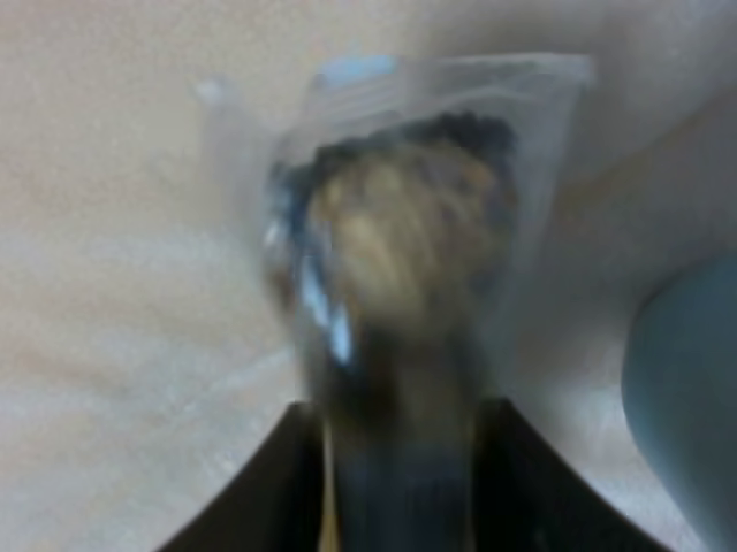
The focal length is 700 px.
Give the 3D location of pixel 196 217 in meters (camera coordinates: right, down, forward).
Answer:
(-0.040, -0.013, 0.166)

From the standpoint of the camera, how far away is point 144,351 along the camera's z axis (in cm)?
17.6

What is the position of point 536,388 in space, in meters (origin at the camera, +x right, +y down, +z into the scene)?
(0.044, 0.030, 0.185)

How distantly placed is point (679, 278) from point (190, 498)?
0.457ft

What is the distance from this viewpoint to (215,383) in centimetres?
17.9

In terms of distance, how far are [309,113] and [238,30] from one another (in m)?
0.023

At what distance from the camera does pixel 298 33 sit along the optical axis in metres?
0.156

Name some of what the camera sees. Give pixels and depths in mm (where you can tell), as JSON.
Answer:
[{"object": "blurred packet", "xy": [403, 229]}, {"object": "cup", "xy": [691, 392], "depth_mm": 157}]

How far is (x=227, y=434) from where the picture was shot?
18.4 cm

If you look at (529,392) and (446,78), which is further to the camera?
(529,392)

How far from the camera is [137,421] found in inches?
7.14

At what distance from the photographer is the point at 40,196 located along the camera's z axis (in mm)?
163

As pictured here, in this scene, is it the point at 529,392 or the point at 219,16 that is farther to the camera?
the point at 529,392

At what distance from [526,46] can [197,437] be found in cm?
12.6

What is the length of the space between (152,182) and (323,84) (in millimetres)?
46

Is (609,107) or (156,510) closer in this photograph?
(609,107)

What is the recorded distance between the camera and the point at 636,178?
170mm

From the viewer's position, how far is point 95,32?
0.504 ft
